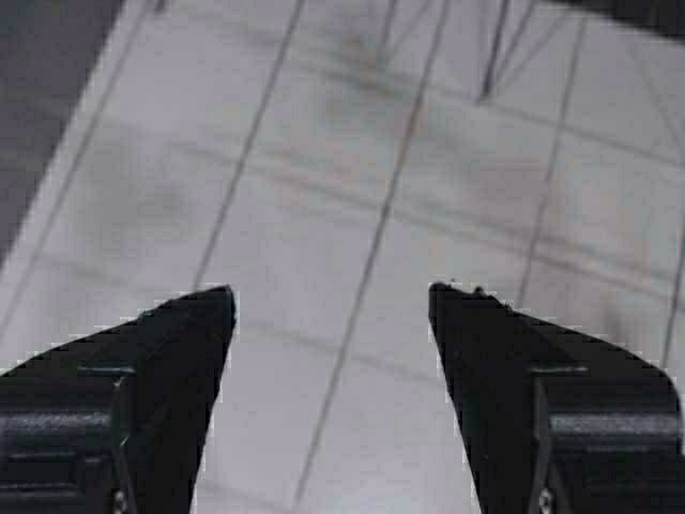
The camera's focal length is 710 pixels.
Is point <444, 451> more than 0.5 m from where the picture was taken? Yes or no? Yes
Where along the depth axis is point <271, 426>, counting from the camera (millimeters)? ~1198 mm
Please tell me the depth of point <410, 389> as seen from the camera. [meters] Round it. ~1.23 m
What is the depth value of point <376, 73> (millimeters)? ~1340 mm
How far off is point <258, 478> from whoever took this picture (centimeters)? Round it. ~118 cm
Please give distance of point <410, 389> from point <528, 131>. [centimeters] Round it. ~53 cm
